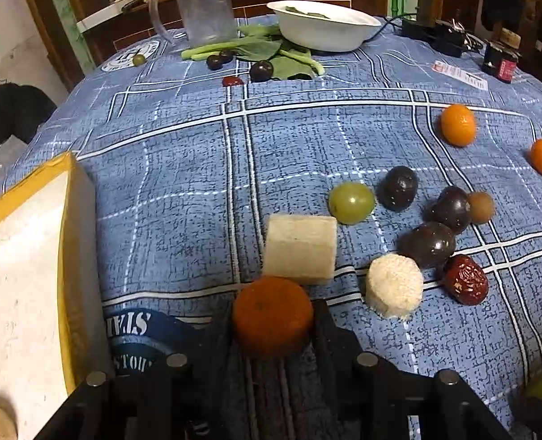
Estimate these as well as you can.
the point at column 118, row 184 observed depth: 8 inches.
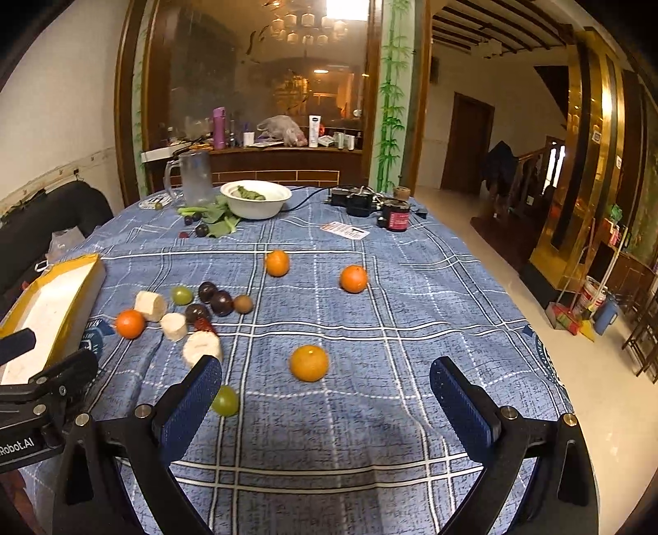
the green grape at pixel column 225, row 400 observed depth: 7 inches.
